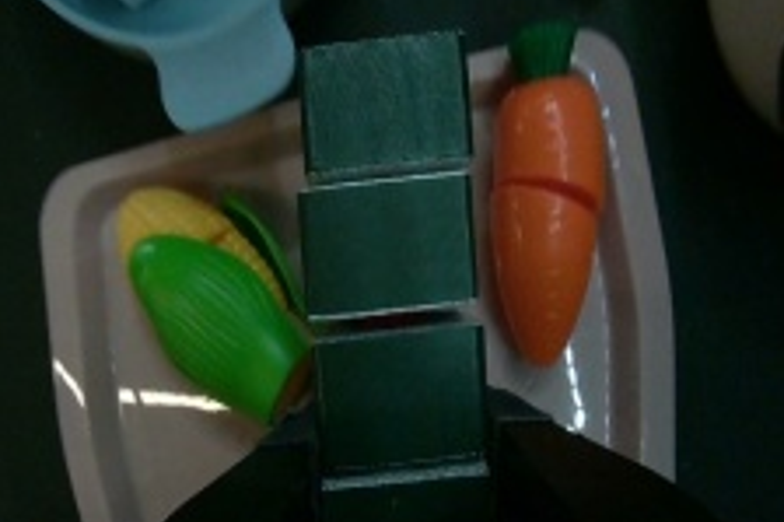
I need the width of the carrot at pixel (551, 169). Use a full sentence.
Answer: The physical width of the carrot at pixel (551, 169) comes out to 3.5 centimeters.
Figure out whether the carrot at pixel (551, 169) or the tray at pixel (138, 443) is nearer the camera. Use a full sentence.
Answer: Between the tray at pixel (138, 443) and the carrot at pixel (551, 169), the one that comes first in depth is the carrot.
